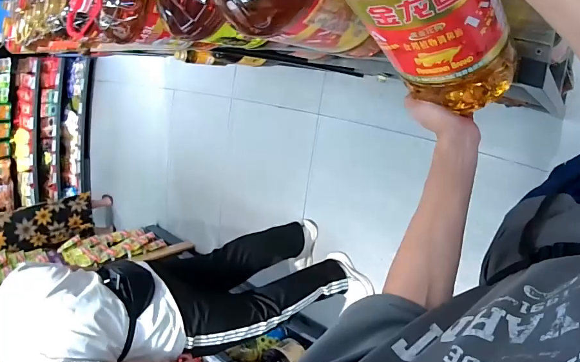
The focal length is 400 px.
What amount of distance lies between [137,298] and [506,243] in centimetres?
98.3

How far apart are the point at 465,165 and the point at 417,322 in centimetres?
19.9

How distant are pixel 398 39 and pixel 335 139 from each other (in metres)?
1.33

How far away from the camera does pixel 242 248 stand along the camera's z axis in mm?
1578

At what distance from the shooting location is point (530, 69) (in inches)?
18.03

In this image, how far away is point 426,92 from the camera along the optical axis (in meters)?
0.47

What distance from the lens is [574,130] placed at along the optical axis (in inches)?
41.84

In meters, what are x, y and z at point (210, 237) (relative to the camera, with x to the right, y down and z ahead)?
(-0.538, 0.365, 2.601)

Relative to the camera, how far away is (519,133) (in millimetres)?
1260

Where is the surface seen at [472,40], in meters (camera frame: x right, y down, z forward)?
(0.178, -0.148, 0.354)

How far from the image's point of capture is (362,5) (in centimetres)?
35.6

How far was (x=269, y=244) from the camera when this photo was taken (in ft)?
5.45

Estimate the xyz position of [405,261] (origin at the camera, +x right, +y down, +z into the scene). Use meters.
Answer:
(0.126, 0.088, 0.413)

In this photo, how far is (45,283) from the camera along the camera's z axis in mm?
927

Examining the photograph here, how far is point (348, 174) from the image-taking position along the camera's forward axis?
1.69 meters
